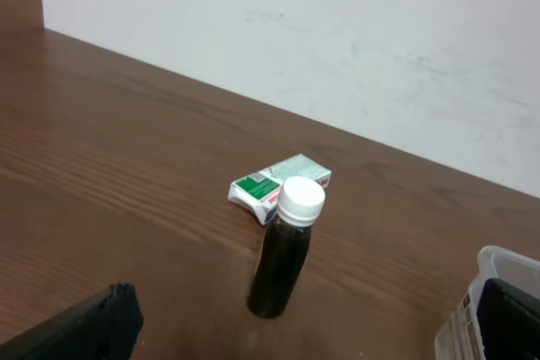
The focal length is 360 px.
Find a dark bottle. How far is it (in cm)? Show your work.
Pixel: (301, 197)
Endpoints: (263, 241), (306, 255)
Span in the image = sqrt((306 - 263)**2 + (255 - 241)**2) = 45 px
Actual span ~ 3.1 cm
Distance from the camera = focal length * actual span / span in the image = 360 * 3.1 / 45 = 24.8 cm
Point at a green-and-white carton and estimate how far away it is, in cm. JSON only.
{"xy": [255, 189], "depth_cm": 35.9}
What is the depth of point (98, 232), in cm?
30.0
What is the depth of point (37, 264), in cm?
26.1
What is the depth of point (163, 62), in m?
0.624
